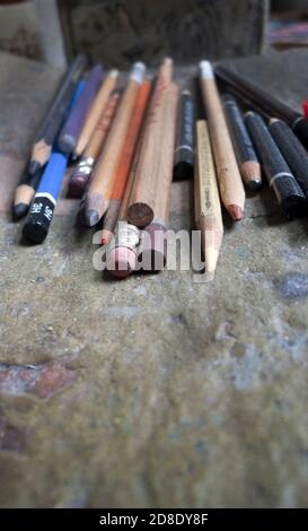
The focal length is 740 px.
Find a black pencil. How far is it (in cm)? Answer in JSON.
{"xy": [46, 138], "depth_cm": 34.8}
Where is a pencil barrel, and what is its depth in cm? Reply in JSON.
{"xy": [150, 153], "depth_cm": 32.1}
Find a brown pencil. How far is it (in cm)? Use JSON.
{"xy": [164, 190], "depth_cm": 30.1}
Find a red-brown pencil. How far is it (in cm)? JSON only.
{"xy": [125, 162], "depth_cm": 33.2}
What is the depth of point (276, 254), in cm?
27.8
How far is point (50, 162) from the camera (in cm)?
33.8
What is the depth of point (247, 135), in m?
0.337
